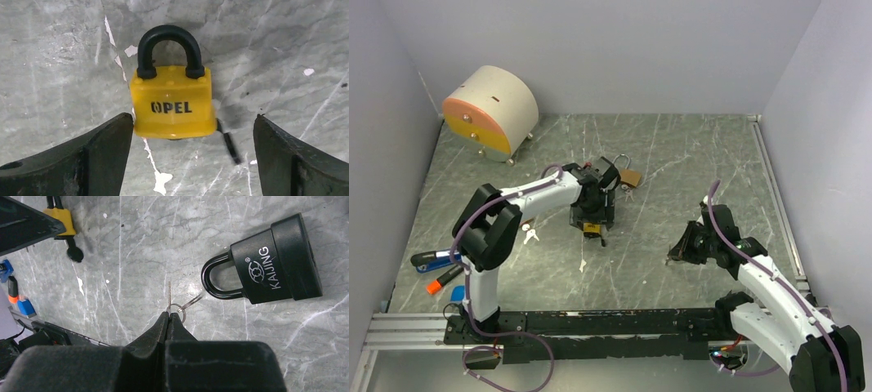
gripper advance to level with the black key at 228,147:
0.015 m
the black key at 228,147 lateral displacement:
right: 0.026 m
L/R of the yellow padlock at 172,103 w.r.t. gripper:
left
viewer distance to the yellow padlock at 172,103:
0.142 m
